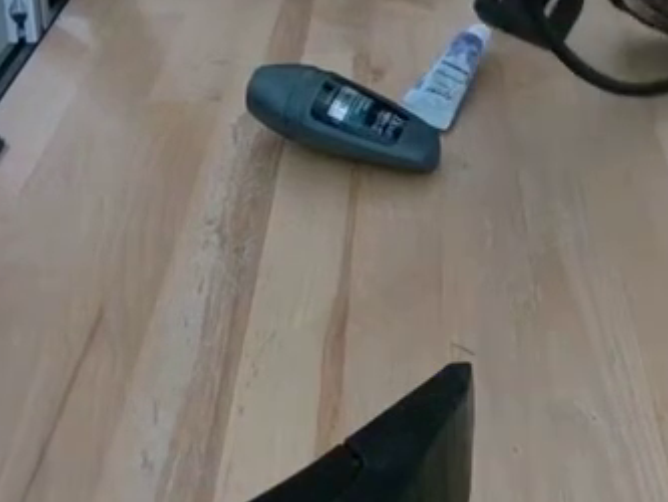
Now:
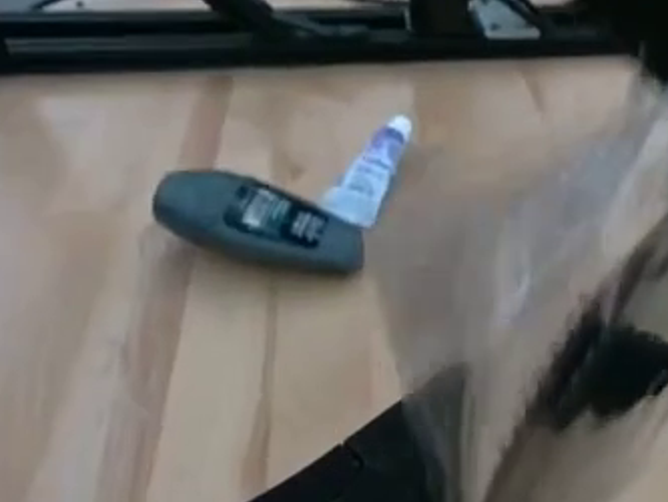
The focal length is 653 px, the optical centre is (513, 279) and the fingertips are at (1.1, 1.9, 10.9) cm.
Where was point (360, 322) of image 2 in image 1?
[434, 220]
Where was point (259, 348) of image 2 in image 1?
[341, 236]
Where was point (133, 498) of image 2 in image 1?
[230, 355]
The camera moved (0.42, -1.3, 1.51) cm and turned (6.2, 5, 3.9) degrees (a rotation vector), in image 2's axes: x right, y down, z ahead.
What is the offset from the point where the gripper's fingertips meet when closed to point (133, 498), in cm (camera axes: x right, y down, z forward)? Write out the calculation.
Same point in image 1: (230, 355)
Lens distortion: small
With the camera's turn undone = (230, 355) rotated by (-6.2, -5, -3.9) degrees = (161, 455)
Shift in y = 455 - 498 = -43 px
Pixels from centre = 455 - 279 = 176 px
Depth = (focal length * move down - pixels from centre * move ahead) / shift = (653 * (-1.3) - 176 * 1.51) / (-43) = (-848.9 - 265.76) / (-43) = -1114.66 / (-43) = 25.9 cm
Right of the camera: about -15.2 cm
Down from the camera: about 8.8 cm
From the fingertips = (right, down, depth) - fingertips = (-15.2, 8.8, 25.9) - (1.1, 1.9, 10.9) = (-16.3, 6.9, 15.0) cm
Would closing now pinch that exact spot? no
